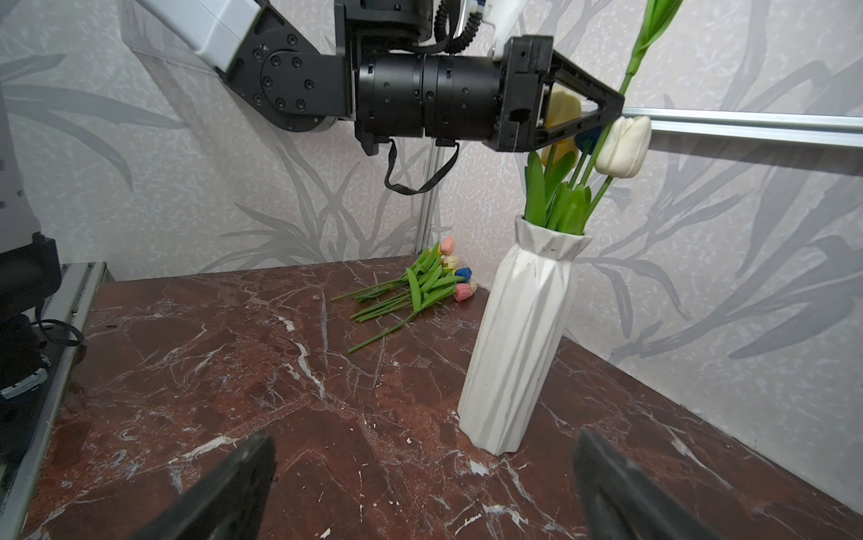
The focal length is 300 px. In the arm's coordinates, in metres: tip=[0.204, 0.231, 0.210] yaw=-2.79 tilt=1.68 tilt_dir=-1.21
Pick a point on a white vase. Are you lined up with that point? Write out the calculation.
White vase: pixel (531, 297)
Spot straight below the gripper: below the image
Error right in the image ≈ 0.113 m
Error up in the image ≈ 0.187 m
Image right, in the arm's axes = (cos(yaw), sin(yaw)) = (cos(-2.79), sin(-2.79)) = (-0.939, -0.344)
Image up, in the arm's axes = (-sin(yaw), cos(yaw)) = (0.344, -0.939)
Move = error right × image right + error up × image up = 0.113 × (-0.939, -0.344) + 0.187 × (0.344, -0.939) = (-0.042, -0.214) m
Goal = tip + move = (0.204, 0.231) + (-0.042, -0.214) = (0.162, 0.017) m
Distance to move = √((-0.042)² + (-0.214)²) = 0.218 m
Lined up (within 0.02 m)? 0.218 ≥ 0.02, so no
